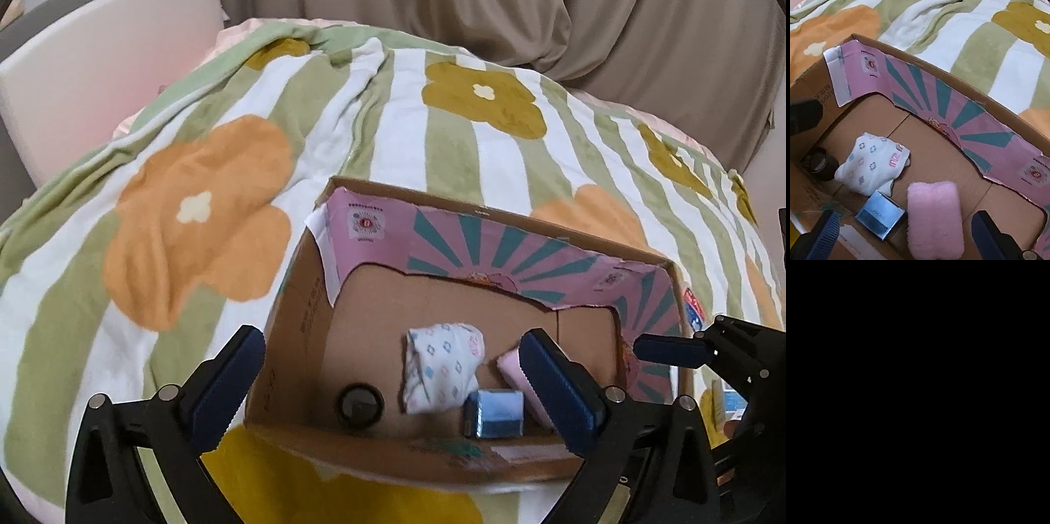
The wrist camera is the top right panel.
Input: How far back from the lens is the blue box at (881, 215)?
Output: 0.192 metres
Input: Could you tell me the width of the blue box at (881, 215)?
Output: 0.037 metres
